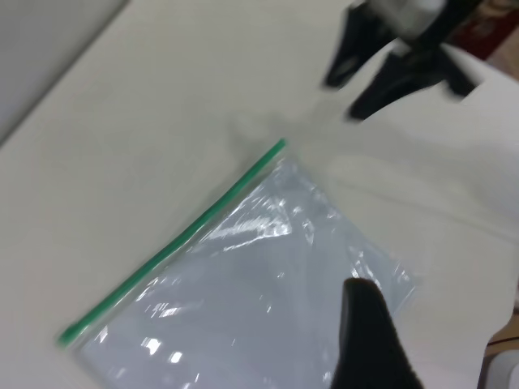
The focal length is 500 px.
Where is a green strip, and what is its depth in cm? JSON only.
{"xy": [69, 335], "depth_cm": 46.3}
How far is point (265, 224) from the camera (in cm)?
56.3
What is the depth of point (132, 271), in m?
0.500
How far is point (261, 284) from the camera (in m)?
0.532
